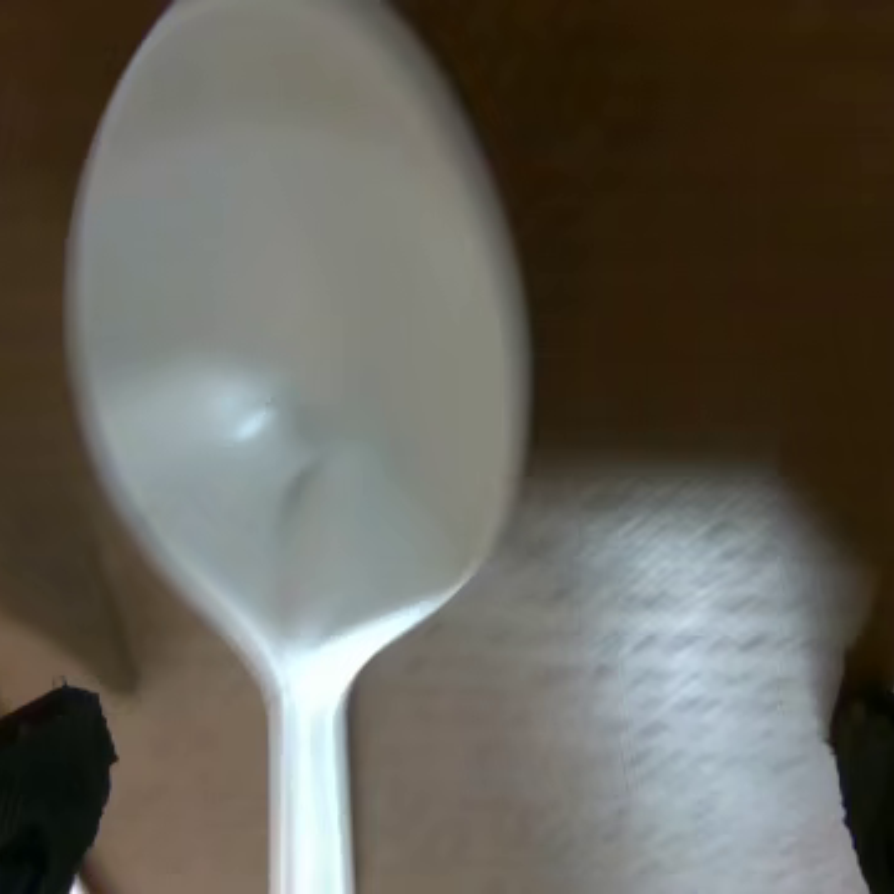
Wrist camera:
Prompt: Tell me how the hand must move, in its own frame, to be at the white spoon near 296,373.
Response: Left by 0.6 inches, up by 1.8 inches, back by 0.0 inches.

